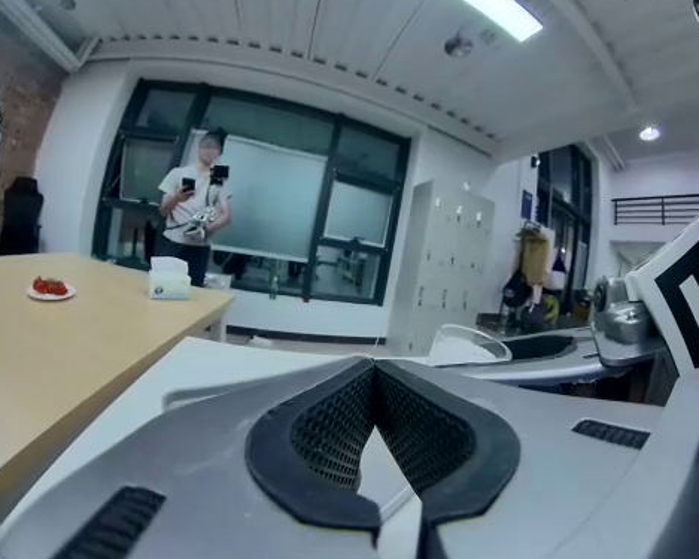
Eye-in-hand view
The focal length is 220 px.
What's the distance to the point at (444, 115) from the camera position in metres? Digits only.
2.10
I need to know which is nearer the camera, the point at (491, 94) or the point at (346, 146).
point at (491, 94)
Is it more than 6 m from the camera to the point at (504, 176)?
no
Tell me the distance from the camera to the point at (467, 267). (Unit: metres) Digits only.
2.11
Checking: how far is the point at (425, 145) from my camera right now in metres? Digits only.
2.22
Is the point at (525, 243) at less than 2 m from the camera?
no
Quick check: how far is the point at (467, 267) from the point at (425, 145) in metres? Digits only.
1.48
